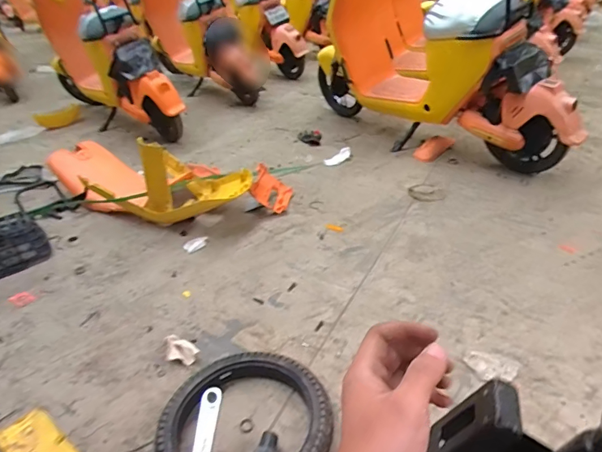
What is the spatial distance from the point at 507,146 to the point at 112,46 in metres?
1.840

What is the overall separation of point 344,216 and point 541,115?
0.851 m

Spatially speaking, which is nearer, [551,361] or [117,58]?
[551,361]

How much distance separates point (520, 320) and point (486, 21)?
1099 mm

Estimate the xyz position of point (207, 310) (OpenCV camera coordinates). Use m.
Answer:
(-0.271, 0.247, 1.249)

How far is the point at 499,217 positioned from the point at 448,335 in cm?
65.8

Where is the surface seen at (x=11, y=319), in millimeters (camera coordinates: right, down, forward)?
(-815, 264, 1207)

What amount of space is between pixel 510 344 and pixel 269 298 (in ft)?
2.182

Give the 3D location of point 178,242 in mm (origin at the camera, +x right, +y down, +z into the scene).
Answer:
(-441, 60, 1544)

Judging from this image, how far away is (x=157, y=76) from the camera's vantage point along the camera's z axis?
2132mm

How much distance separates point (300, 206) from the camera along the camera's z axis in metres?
1.748

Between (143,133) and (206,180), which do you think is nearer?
(206,180)

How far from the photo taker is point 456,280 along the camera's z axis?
4.348ft

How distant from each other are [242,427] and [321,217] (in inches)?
35.52

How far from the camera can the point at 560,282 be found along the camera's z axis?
50.46 inches

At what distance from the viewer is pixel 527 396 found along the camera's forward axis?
97.1cm

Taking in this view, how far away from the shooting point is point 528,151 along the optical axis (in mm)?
1837

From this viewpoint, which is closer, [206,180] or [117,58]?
[206,180]

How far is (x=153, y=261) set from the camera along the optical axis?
4.788ft

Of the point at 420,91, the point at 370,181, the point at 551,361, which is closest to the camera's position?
the point at 551,361

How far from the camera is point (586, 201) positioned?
165.6 centimetres

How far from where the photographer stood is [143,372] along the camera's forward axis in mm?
1075

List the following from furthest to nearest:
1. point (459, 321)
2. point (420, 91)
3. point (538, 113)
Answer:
point (420, 91)
point (538, 113)
point (459, 321)
